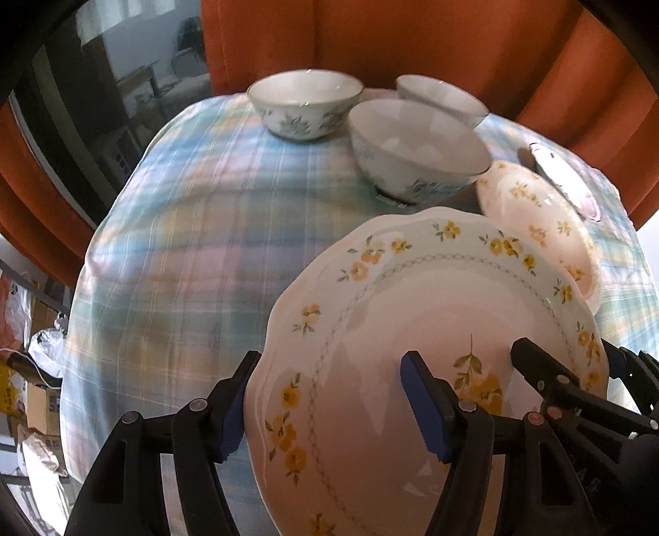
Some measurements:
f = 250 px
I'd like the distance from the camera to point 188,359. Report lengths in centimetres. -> That's 16.4 centimetres.
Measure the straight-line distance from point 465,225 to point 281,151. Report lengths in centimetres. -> Close to 22.9 centimetres.
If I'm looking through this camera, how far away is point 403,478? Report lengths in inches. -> It's 3.7 inches away.
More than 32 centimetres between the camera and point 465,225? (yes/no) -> No
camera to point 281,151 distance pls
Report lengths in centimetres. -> Maybe 26.4 centimetres.
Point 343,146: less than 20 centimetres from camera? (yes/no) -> No
